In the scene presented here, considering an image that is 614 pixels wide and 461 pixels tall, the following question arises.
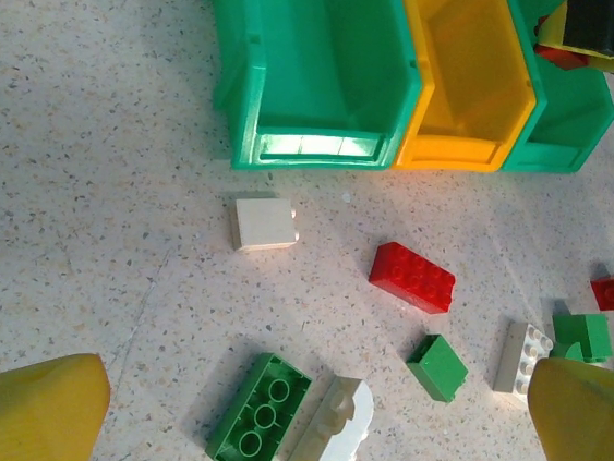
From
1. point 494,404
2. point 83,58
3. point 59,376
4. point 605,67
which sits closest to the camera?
point 59,376

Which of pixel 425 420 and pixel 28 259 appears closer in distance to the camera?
pixel 28 259

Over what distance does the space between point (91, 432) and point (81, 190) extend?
192mm

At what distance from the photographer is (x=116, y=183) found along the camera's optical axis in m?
0.256

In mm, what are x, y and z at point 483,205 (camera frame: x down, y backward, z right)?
(-24, -397, 167)

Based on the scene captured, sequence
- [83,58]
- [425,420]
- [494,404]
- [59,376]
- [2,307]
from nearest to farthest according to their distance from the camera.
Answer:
[59,376]
[2,307]
[83,58]
[425,420]
[494,404]

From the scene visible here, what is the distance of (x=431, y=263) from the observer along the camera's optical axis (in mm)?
324

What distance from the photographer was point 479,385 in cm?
34.4

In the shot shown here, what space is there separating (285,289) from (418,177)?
0.162 m

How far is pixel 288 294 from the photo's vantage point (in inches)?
11.39

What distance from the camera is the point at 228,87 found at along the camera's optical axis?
0.260 m

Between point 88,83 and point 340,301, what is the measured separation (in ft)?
0.718

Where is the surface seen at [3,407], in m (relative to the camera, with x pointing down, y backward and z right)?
(0.028, -0.068, -0.048)

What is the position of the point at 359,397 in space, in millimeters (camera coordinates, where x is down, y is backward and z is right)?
(102, -260, 32)

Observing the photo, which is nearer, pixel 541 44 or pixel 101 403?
pixel 101 403

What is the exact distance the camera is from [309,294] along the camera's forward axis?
0.296 m

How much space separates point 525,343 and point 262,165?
0.265m

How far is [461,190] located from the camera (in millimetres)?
389

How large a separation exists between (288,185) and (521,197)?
25.9 cm

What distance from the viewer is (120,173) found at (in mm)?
259

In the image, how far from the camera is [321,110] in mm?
334

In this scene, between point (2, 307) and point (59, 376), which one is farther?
point (2, 307)

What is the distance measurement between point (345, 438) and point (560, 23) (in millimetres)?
346
